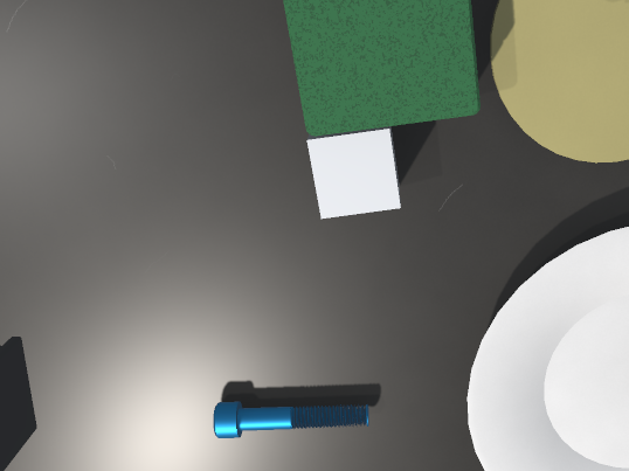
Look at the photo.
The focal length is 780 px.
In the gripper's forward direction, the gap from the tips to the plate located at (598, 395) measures 21 cm.
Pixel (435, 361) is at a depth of 34 cm.
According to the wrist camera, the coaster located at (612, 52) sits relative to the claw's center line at 2 cm up.
